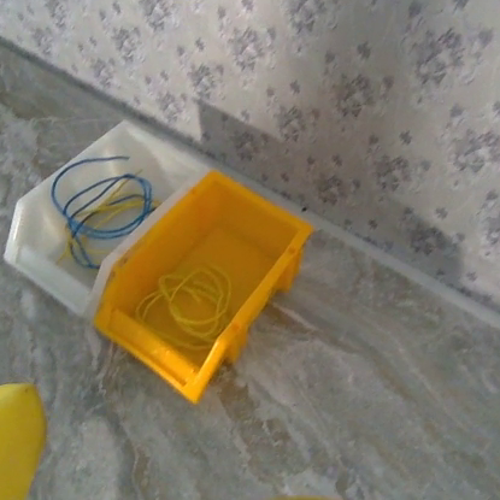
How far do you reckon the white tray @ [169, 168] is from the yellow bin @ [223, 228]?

~3.4 inches

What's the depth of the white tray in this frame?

~19.7 inches

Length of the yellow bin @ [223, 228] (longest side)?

~7.2 inches

